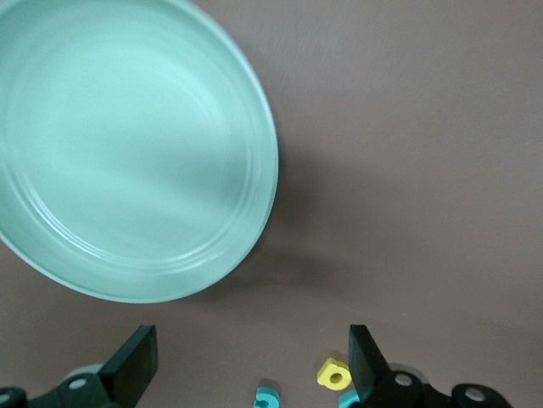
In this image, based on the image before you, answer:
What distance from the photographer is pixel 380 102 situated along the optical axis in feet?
0.692

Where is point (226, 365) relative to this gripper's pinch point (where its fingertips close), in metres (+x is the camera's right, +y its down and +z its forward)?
(-0.030, 0.072, 0.113)

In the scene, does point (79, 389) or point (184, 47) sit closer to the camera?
point (79, 389)

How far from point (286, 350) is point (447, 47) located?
247 millimetres

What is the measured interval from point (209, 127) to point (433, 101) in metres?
0.146

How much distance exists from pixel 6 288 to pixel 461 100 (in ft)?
1.191

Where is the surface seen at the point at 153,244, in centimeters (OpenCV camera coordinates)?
(-8.8, 2.7, 23.9)

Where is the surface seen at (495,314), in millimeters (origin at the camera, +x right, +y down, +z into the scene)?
(174, 84, 256)

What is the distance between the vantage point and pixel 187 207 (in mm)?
231

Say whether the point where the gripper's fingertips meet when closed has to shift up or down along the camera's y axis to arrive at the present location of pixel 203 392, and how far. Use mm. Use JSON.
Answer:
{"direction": "down", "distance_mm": 100}

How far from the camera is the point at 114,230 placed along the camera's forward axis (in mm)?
237

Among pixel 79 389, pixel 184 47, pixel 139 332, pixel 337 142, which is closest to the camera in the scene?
pixel 79 389

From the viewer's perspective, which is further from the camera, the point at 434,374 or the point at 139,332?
the point at 434,374

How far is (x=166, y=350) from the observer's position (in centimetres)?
27.4

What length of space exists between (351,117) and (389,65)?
0.125ft

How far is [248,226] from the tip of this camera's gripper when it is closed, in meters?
0.073

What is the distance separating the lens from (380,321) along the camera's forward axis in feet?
0.855

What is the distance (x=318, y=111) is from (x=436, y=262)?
0.141 metres

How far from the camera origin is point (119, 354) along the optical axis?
0.401 ft

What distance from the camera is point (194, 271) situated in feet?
0.754

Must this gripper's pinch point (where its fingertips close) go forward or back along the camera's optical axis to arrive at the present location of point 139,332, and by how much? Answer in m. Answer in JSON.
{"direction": "back", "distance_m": 0.025}

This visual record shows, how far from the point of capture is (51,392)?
10.3cm

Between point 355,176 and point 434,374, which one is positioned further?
point 434,374

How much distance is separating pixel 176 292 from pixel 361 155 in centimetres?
15.7

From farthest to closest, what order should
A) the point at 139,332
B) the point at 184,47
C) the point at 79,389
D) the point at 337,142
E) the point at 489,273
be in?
the point at 489,273 > the point at 337,142 > the point at 184,47 > the point at 139,332 > the point at 79,389

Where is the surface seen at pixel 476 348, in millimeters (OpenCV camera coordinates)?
(165, 114, 266)

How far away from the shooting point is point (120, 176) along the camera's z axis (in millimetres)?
226
